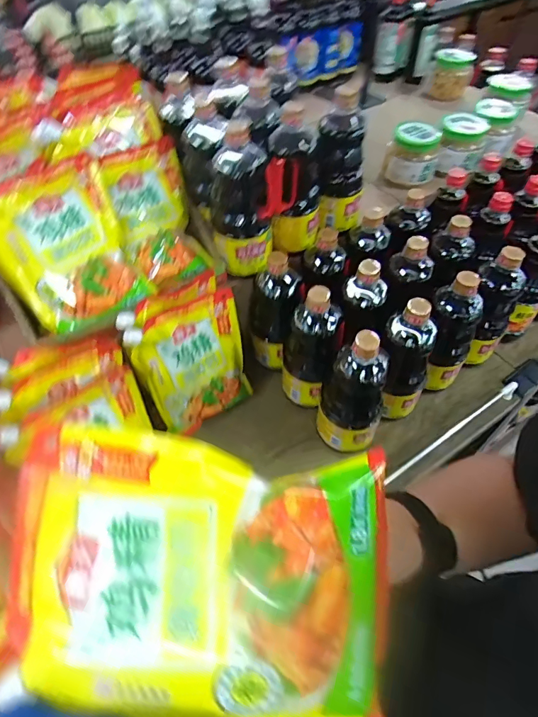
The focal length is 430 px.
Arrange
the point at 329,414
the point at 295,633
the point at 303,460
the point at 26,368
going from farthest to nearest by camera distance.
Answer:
the point at 303,460
the point at 329,414
the point at 26,368
the point at 295,633

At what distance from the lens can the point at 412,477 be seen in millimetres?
740

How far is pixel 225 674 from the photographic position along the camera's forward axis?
283 mm

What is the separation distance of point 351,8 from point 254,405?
1160mm

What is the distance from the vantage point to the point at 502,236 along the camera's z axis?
847 millimetres

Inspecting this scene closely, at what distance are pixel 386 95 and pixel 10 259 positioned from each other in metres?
1.188

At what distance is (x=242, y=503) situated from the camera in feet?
0.984

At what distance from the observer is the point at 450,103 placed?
1.219 meters

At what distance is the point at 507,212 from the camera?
812mm

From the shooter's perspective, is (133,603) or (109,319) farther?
(109,319)

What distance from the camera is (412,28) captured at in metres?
1.192

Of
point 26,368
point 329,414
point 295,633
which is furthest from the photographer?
point 329,414

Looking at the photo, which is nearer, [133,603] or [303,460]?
[133,603]

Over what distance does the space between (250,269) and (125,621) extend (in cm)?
56.6

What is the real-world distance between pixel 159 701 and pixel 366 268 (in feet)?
1.897

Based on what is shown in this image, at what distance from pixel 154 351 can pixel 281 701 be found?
0.488 meters

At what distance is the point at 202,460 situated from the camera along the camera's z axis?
308mm

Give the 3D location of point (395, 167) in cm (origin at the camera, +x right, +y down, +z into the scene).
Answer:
(27.3, -41.6, 91.1)

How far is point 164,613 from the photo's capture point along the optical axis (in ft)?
0.933

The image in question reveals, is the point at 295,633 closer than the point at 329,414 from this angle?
Yes

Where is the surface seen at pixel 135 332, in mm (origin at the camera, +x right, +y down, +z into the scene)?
(-199, -40, 637)

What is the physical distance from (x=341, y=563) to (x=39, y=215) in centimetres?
60.8

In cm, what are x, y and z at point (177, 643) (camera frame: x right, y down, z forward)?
(-5.7, 17.4, 28.2)
